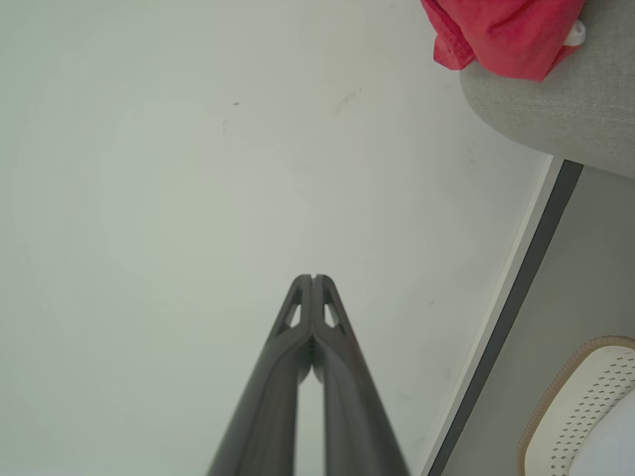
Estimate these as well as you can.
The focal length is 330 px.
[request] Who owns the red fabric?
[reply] The photo can't show who owns it.
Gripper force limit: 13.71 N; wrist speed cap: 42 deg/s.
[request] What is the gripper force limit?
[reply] The gripper force limit is 13.71 N.
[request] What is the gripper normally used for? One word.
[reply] Grasping
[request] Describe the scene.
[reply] A grey gripper with its fingers together points over a large, plain pale surface with a few faint marks. At the upper right, red fabric rests on something covered in grey material. Below that, past a dark strip, is part of a white perforated object with a tan rim.
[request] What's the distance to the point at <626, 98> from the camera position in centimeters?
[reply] 17.8 cm from the camera.
